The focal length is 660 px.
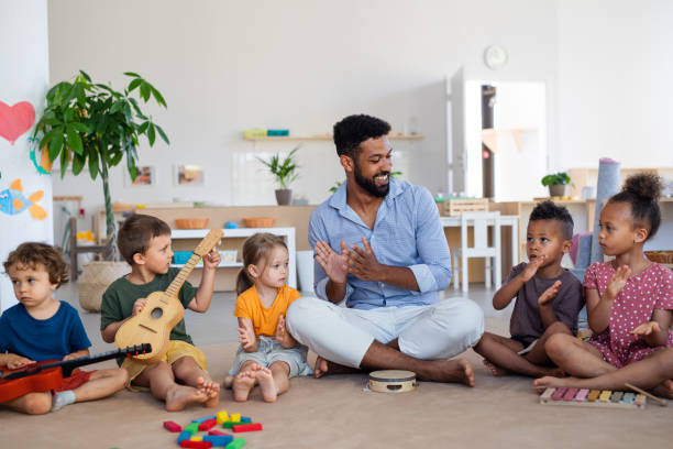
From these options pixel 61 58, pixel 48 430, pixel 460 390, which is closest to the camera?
pixel 48 430

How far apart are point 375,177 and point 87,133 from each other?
2.49 meters

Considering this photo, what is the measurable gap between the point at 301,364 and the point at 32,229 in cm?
228

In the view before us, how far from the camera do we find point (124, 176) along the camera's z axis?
805 cm

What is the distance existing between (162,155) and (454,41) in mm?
3982

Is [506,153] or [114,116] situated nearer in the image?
[114,116]

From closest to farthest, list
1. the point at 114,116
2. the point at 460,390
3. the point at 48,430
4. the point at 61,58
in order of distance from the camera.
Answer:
the point at 48,430 → the point at 460,390 → the point at 114,116 → the point at 61,58

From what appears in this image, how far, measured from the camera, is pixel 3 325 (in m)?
2.17

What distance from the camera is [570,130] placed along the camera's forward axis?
855 cm

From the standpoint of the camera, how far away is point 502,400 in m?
2.02

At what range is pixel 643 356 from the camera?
205cm

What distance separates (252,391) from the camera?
224cm

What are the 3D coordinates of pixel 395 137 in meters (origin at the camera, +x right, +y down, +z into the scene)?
(0.74, -1.10, 8.35)

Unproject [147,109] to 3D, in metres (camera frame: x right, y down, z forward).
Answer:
(-2.28, -1.39, 8.01)

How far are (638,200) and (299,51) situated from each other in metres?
6.67

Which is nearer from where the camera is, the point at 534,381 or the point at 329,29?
the point at 534,381

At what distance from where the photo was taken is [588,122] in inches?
337

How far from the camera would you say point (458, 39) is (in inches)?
336

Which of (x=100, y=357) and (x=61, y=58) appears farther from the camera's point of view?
(x=61, y=58)

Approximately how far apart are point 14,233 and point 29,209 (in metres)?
0.19

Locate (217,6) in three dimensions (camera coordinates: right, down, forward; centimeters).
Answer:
(-149, -272, 826)

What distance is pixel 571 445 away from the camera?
5.19 feet

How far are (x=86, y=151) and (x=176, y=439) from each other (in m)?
3.19
